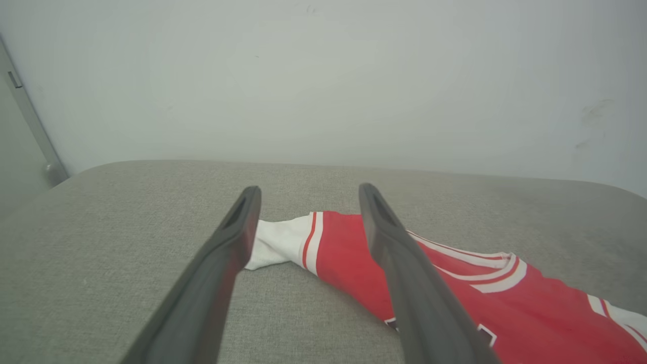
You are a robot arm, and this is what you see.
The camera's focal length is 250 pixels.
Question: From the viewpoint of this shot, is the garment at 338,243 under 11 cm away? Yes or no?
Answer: No.

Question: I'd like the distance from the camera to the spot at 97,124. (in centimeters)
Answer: ~57.7 cm.

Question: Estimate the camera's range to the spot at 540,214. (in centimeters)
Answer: ~35.9 cm.

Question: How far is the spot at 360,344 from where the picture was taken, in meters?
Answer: ~0.190 m.

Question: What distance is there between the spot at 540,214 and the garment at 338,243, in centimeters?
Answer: ~33.6 cm.

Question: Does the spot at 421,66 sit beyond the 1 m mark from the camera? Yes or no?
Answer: No.

